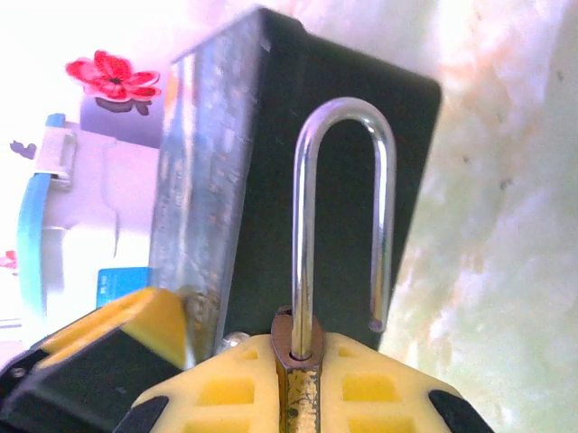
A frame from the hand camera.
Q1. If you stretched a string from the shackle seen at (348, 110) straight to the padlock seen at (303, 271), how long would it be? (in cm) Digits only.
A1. 3.7

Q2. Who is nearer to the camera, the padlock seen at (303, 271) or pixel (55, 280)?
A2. padlock seen at (303, 271)

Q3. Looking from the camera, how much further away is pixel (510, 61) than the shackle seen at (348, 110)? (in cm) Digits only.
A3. 4.6

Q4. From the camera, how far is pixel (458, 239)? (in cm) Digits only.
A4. 13.9

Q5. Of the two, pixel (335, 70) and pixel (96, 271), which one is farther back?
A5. pixel (96, 271)

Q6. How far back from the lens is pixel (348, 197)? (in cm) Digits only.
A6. 13.4

